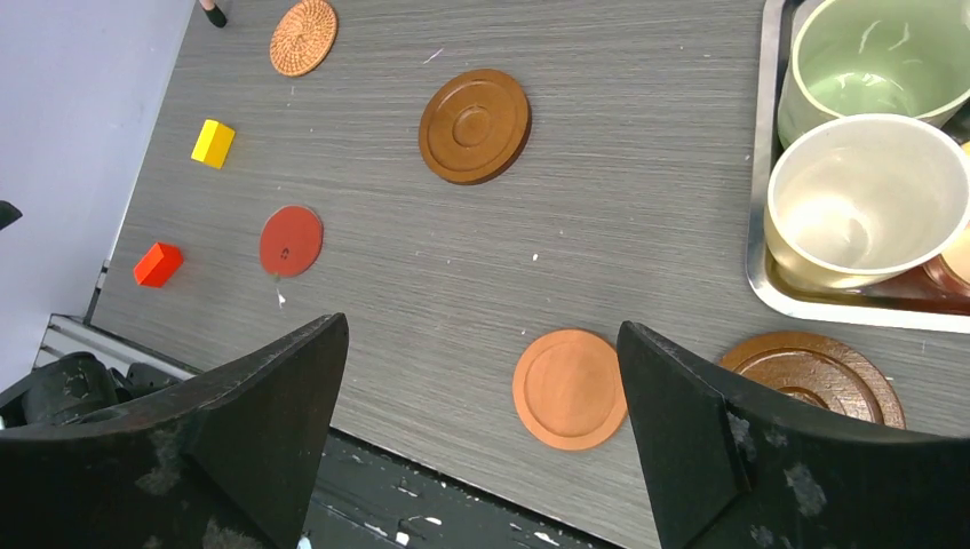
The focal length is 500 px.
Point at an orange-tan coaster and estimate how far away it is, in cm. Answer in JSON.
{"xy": [571, 388], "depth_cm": 37.2}
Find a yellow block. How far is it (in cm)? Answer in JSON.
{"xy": [214, 142], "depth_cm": 57.8}
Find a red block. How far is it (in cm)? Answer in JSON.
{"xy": [156, 263], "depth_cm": 57.3}
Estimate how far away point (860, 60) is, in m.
0.313
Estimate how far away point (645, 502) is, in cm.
34.2
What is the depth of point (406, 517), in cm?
41.0
